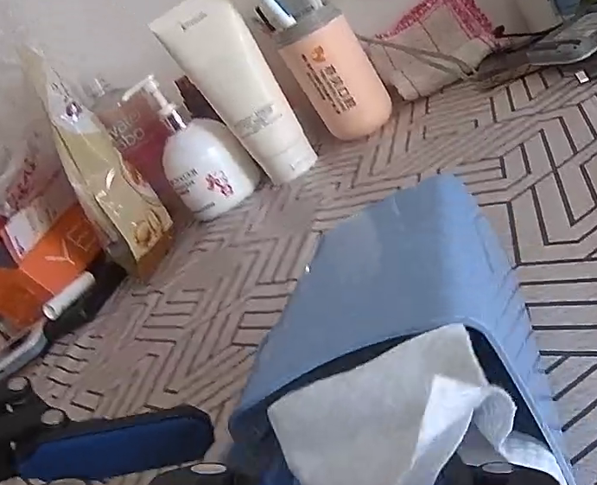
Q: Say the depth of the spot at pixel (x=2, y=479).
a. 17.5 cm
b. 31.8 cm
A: a. 17.5 cm
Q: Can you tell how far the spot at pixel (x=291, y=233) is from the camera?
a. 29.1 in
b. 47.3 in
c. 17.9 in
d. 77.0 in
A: c. 17.9 in
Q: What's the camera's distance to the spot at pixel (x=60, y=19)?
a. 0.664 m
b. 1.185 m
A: a. 0.664 m
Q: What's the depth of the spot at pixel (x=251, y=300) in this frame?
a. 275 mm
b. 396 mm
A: b. 396 mm
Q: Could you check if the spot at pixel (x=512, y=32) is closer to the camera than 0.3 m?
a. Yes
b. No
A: b. No
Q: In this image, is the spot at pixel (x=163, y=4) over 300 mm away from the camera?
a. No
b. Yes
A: b. Yes
